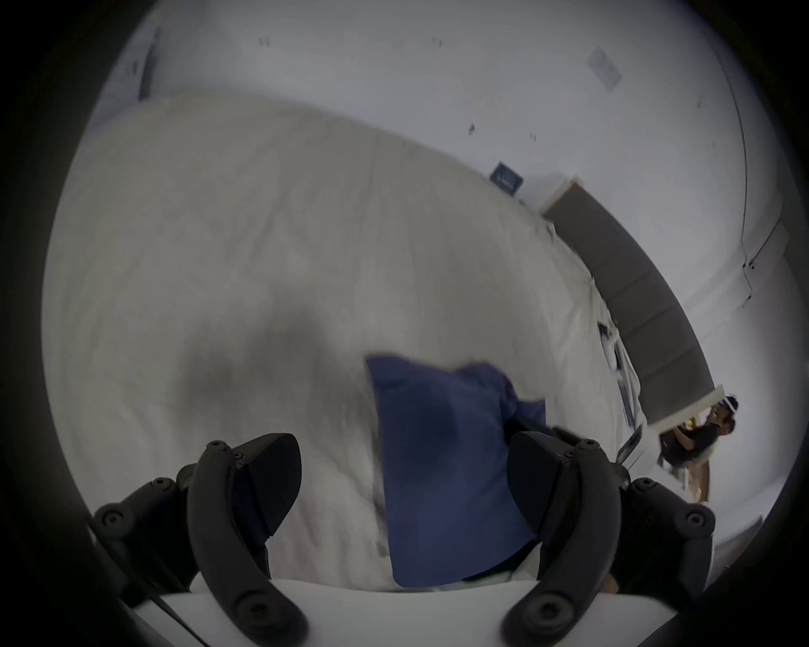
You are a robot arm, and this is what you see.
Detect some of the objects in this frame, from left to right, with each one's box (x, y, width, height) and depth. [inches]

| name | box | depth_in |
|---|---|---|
| blue folded cloth | [366, 356, 179, 231] | 5.9 |
| dark blue box | [490, 162, 33, 34] | 38.9 |

